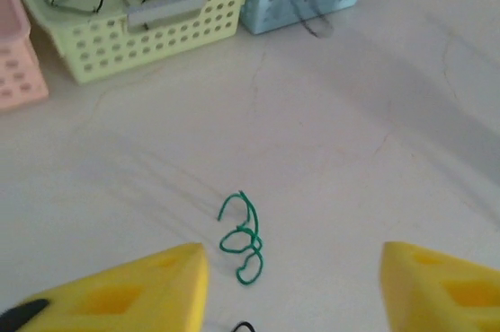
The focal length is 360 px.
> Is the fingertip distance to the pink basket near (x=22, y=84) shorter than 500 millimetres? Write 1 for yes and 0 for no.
1
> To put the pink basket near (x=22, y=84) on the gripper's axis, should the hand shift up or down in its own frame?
down
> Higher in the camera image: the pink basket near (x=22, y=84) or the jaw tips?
the pink basket near (x=22, y=84)
